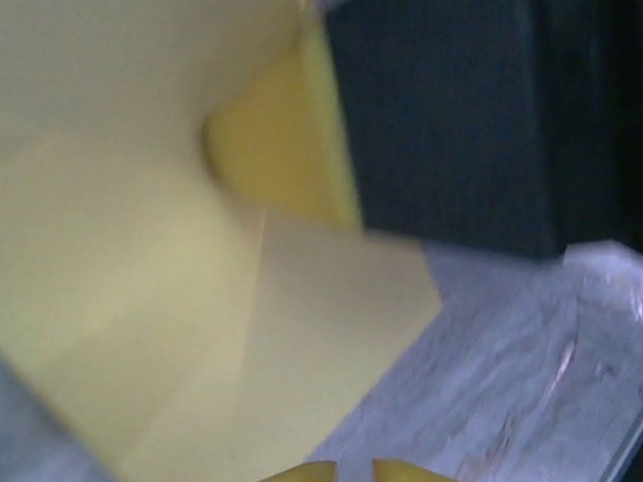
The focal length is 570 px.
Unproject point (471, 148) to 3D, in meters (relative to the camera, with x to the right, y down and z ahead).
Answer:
(0.024, -0.015, 0.089)

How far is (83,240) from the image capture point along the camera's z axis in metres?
0.108

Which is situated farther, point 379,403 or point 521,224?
point 379,403

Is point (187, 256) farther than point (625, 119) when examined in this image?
Yes

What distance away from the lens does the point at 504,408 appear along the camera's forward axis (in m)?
0.199

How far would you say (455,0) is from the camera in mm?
84

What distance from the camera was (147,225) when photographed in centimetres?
11.5

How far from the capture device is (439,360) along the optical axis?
174mm

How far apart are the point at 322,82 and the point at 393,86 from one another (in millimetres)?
11

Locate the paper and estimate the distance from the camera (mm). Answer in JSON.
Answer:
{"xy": [94, 250], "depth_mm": 109}

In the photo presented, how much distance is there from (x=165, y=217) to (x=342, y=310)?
0.175ft

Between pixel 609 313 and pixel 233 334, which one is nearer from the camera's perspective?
pixel 233 334

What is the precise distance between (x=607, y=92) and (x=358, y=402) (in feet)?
0.328

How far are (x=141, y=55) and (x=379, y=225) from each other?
0.058 metres

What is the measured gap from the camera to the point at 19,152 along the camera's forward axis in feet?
0.330

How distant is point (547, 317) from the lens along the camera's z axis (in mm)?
212

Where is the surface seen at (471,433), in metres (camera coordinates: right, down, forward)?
(0.052, 0.066, 0.187)

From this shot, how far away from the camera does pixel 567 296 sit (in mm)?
220
